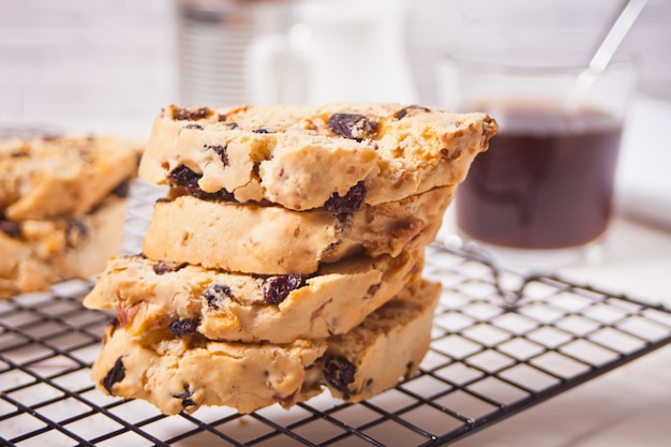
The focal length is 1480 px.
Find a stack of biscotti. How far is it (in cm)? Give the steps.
Position in the image: (284, 252)
Opposite edges: (98, 384), (487, 117)
Size in the image = √((487 − 98)² + (384 − 117)²) = 472 px
Actual size ≈ 12.6 cm
Depth = focal length × actual size ÷ size in the image = 1480 × 12.6 ÷ 472 = 39.5 cm
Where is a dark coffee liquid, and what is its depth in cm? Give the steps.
Position in the image: (542, 181)
Opposite edges: (461, 228), (620, 134)
Size in the image = √((620 − 461)² + (228 − 134)²) = 185 px
Actual size ≈ 7.2 cm
Depth = focal length × actual size ÷ size in the image = 1480 × 7.2 ÷ 185 = 57.6 cm
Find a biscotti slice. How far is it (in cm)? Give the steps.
Position in the image: (313, 152)
Opposite edges: (143, 159), (487, 146)
Size in the image = √((487 − 143)² + (159 − 146)²) = 344 px
Actual size ≈ 9.2 cm
Depth = focal length × actual size ÷ size in the image = 1480 × 9.2 ÷ 344 = 39.6 cm
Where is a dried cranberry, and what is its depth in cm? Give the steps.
Position in the image: (193, 185)
Opposite edges: (170, 173), (229, 199)
Size in the image = √((229 − 170)² + (199 − 173)²) = 64 px
Actual size ≈ 1.8 cm
Depth = focal length × actual size ÷ size in the image = 1480 × 1.8 ÷ 64 = 41.6 cm
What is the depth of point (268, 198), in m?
0.39
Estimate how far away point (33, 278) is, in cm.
48.0
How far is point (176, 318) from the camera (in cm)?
39.5
